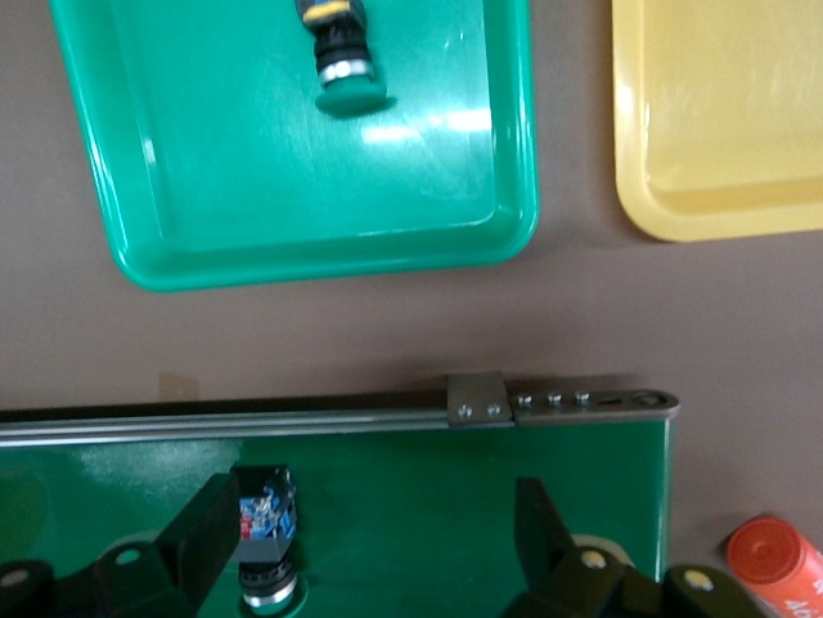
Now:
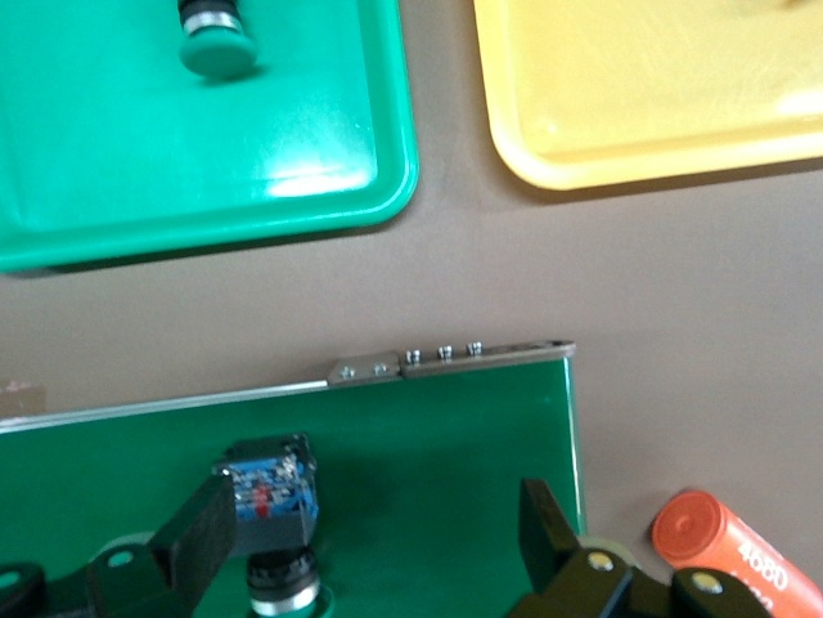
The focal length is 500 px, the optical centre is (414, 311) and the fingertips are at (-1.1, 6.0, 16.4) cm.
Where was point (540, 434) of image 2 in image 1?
[635, 483]
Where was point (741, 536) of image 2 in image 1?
[818, 571]
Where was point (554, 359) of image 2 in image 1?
[657, 420]
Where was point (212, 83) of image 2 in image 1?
[342, 115]
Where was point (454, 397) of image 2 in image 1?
[560, 445]
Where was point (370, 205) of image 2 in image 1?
[491, 247]
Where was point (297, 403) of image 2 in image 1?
[422, 437]
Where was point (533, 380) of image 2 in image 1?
[633, 437]
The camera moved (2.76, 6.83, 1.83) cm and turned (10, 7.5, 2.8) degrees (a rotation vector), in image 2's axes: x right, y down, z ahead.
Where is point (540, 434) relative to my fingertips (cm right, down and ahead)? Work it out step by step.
In image 1: (635, 483)
Lens distortion: small
Without the rotation = (635, 483) rotated by (-10, -7.5, -2.8) degrees = (584, 566)
Parallax in y = 566 - 434 = 132 px
Pixels from centre = 566 - 311 = 255 px
Depth = (focal length × move down - pixels from centre × move ahead) / parallax = (500 × 6.83 - 255 × 1.83) / 132 = (3415 - 466.65) / 132 = 2948.35 / 132 = 22.3 cm
Right of the camera = (x - centre x) × depth / focal length = (540 - 414) × 22.3 / 500 = 5.6 cm
Down from the camera = (y - centre y) × depth / focal length = (434 - 311) × 22.3 / 500 = 5.5 cm
From the fingertips = (right, down, depth) - fingertips = (5.6, 5.5, 22.3) - (-1.1, 6.0, 16.4) = (6.7, -0.5, 5.9) cm
Would the fingertips close on that exact spot? no
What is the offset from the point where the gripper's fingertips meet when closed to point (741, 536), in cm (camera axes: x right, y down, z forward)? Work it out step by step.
In image 1: (818, 571)
Lens distortion: small
Without the rotation = (818, 571) rotated by (-10, -7.5, -2.8) degrees = (768, 641)
Parallax in y = 641 - 536 = 105 px
Pixels from centre = 641 - 311 = 330 px
Depth = (focal length × move down - pixels from centre × move ahead) / parallax = (500 × 6.83 - 330 × 1.83) / 105 = (3415 - 603.9) / 105 = 2811.1 / 105 = 26.8 cm
Right of the camera ≈ 17.7 cm
Down from the camera ≈ 12.3 cm
From the fingertips = (right, down, depth) - fingertips = (17.7, 12.3, 26.8) - (-1.1, 6.0, 16.4) = (18.8, 6.3, 10.4) cm
Would the fingertips close on that exact spot? no
